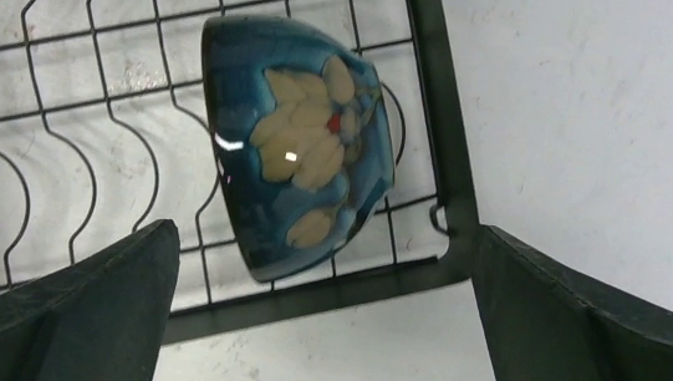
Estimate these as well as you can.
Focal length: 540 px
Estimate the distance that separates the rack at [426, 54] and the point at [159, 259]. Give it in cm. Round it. 22 cm
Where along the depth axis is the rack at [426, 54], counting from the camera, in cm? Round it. 30 cm
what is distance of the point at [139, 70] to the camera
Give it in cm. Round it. 31 cm
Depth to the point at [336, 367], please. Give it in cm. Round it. 34 cm
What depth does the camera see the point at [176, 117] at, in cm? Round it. 32 cm
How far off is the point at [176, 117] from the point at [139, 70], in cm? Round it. 3 cm
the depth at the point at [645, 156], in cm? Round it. 34 cm
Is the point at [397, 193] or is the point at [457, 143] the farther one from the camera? the point at [397, 193]
